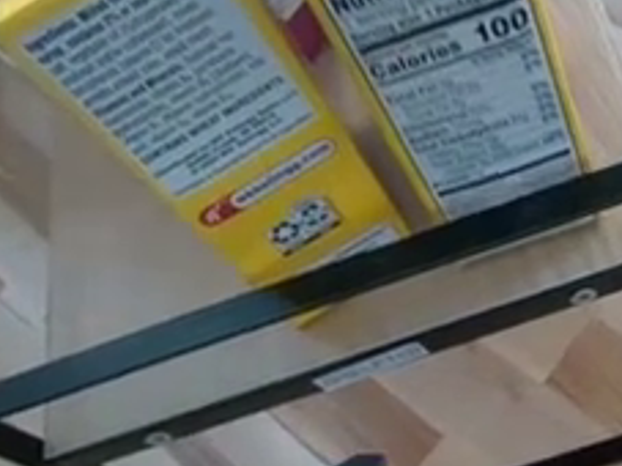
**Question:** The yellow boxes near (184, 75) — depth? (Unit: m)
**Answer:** around 0.187 m

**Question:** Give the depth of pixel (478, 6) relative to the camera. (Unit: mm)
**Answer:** around 169 mm

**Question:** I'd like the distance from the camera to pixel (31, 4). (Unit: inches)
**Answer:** around 6.6 in

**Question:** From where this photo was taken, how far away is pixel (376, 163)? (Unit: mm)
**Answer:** around 226 mm

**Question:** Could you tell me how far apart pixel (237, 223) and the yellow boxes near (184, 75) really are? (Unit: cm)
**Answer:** around 4.3 cm

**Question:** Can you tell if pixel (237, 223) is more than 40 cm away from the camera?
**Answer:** no

